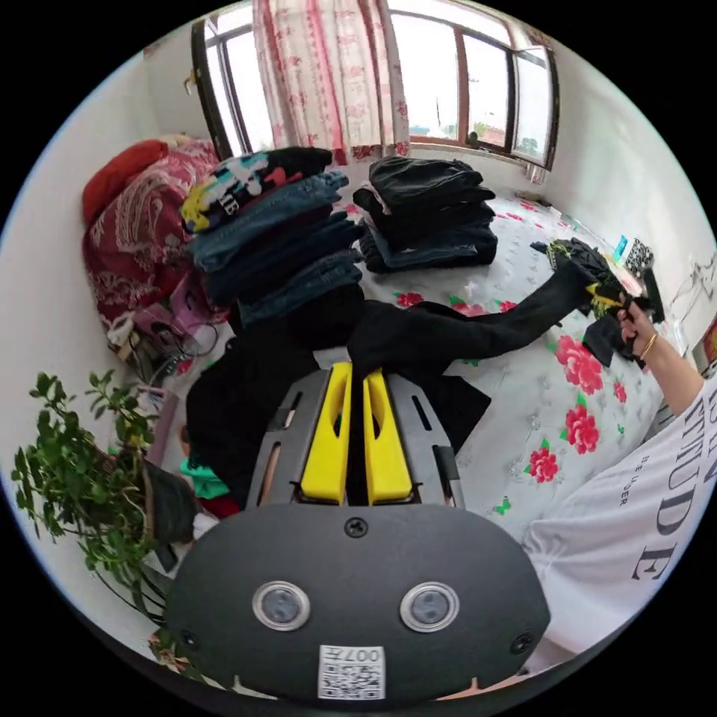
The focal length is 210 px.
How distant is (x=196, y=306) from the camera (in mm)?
724

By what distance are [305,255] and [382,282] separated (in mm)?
351

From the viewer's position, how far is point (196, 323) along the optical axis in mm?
720

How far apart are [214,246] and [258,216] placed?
4.60 inches

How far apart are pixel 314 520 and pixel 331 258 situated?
0.628 m

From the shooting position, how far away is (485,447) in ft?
1.377

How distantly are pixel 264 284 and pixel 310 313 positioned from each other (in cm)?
15.4

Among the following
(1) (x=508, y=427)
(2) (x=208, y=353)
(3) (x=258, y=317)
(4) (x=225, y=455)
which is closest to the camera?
(4) (x=225, y=455)

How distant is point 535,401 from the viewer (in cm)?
45.4

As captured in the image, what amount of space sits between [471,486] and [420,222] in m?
0.724

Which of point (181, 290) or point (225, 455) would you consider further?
point (181, 290)

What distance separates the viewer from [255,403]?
398 mm

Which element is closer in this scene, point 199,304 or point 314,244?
point 314,244

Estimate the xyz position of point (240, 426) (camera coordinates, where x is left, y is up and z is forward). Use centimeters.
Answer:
(24.7, -12.7, 37.6)

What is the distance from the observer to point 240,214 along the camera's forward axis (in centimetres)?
35.4

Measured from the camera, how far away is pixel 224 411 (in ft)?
1.309

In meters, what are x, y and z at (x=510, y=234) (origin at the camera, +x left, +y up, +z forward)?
(-0.914, 0.801, 0.958)

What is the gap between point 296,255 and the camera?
479 mm

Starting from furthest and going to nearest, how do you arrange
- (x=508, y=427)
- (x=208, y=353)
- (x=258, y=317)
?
1. (x=208, y=353)
2. (x=258, y=317)
3. (x=508, y=427)

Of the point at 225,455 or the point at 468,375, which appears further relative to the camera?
the point at 468,375

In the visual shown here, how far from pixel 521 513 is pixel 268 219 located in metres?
0.889

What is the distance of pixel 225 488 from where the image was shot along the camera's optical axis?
0.360 metres

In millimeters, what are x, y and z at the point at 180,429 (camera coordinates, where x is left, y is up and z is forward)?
(590, -210, 509)
